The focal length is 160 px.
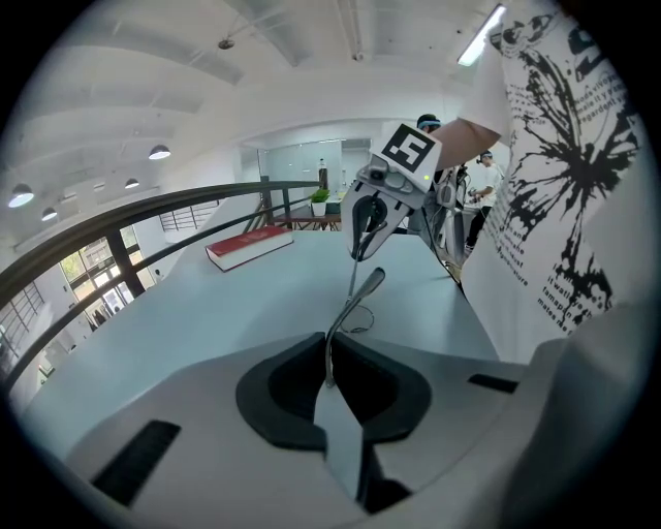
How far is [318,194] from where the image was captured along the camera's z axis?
108.1cm

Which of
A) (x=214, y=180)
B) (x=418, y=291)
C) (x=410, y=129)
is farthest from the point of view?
(x=214, y=180)

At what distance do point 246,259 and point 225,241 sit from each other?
0.141 meters

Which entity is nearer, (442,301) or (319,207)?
(442,301)

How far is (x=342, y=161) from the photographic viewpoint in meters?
3.952

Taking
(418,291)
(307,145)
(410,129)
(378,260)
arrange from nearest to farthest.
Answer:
(410,129), (418,291), (378,260), (307,145)

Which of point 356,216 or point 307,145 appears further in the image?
point 307,145

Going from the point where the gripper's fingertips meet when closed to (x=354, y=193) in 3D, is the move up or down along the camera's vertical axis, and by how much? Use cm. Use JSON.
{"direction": "up", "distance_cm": 15.1}

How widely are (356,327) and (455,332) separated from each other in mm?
159

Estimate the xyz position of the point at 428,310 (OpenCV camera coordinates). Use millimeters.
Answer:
(176, 90, 238)

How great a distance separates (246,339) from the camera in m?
0.205

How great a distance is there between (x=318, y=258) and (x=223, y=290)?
0.857 ft

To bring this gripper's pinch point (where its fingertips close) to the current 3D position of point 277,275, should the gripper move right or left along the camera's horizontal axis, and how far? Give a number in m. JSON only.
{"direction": "left", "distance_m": 0.133}

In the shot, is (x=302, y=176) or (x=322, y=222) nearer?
(x=322, y=222)

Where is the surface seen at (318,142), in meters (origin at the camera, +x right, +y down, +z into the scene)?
(-0.271, -3.440, 3.917)

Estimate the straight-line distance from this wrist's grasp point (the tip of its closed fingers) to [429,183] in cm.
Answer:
19.1

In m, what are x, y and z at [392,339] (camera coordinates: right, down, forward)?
(0.092, 0.114, 0.197)

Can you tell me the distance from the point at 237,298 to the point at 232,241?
283mm

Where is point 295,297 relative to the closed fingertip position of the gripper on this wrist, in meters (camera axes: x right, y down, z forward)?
(-0.071, 0.021, 0.187)

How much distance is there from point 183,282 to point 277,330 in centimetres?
36.0

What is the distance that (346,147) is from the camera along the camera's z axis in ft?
12.340

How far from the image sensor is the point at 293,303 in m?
0.281

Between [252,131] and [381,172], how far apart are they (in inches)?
169.53

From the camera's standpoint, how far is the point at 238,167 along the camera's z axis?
135.95 inches

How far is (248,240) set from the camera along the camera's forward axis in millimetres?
488

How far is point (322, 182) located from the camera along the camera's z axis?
2.714 metres

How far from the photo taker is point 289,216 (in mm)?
1256
